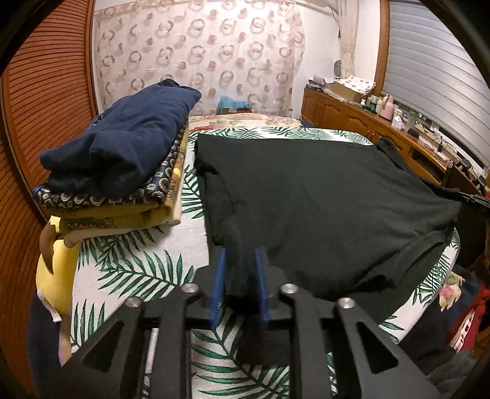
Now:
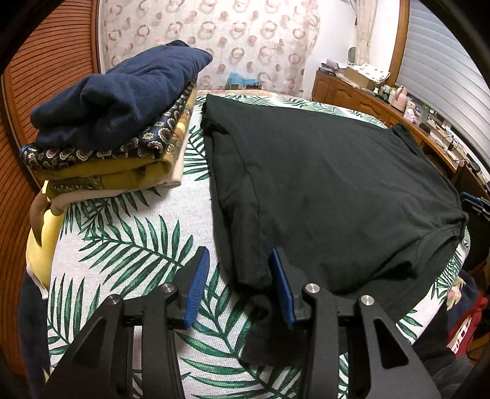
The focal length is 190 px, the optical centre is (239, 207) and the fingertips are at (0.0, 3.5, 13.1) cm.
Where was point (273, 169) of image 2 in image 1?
[258, 203]
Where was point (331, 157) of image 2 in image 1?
[312, 184]
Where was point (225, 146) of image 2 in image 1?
[216, 186]
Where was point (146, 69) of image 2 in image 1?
[141, 120]
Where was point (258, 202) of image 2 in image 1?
[243, 236]
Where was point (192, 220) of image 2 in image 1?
[192, 253]
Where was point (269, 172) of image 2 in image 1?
[254, 206]
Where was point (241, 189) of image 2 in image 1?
[229, 226]
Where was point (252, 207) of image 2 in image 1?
[238, 241]
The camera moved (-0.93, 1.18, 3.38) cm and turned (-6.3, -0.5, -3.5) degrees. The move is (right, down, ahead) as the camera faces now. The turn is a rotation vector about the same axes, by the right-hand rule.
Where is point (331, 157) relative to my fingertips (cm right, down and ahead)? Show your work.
In image 1: (312, 184)
Lens distortion: too large to triangulate
Estimated depth ≈ 20.8 cm
Right of the camera ≈ 11.4 cm
Down from the camera ≈ -6.0 cm
From the fingertips = (right, down, depth) − fingertips = (11.4, -6.0, 20.8) − (0.0, 3.5, 13.1) = (11.4, -9.5, 7.7) cm
Between the fingers? no
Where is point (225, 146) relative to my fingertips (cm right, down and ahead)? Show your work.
In image 1: (216, 186)
Lens distortion: too large to triangulate
Estimated depth ≈ 19.0 cm
Right of the camera ≈ -1.4 cm
Down from the camera ≈ -6.3 cm
From the fingertips = (right, down, depth) − fingertips = (-1.4, -6.3, 19.0) − (0.0, 3.5, 13.1) = (-1.4, -9.8, 5.9) cm
Between the fingers? no
